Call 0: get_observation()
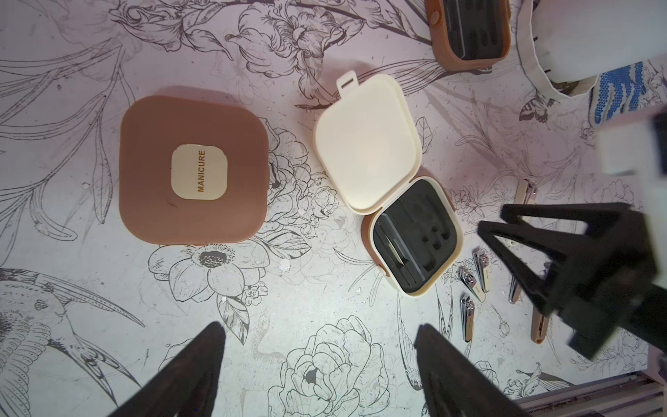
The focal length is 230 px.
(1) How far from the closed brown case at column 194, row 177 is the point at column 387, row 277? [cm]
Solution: 21.9 cm
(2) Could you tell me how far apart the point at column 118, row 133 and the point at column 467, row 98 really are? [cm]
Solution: 37.7 cm
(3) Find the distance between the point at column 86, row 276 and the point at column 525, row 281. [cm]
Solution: 36.7 cm
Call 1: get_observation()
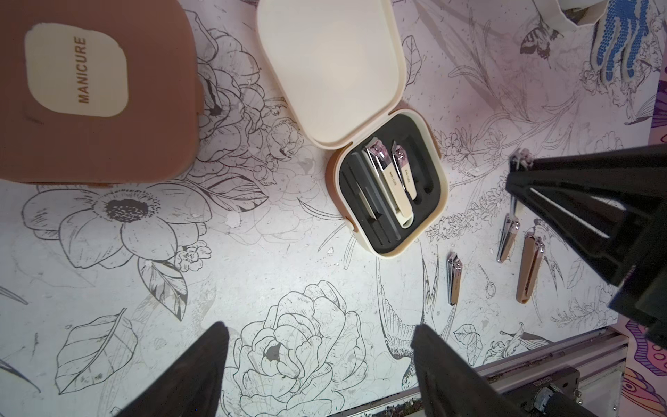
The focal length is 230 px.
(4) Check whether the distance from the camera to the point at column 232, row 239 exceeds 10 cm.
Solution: yes
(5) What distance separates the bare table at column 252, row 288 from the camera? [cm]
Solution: 19.1 cm
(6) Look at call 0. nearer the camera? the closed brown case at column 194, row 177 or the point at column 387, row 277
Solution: the closed brown case at column 194, row 177
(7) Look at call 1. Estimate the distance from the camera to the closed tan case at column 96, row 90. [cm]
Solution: 12.5 cm
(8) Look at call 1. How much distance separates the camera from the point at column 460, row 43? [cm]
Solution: 24.4 cm
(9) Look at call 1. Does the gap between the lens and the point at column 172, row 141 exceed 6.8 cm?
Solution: yes
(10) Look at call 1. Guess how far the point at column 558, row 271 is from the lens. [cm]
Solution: 35.5 cm
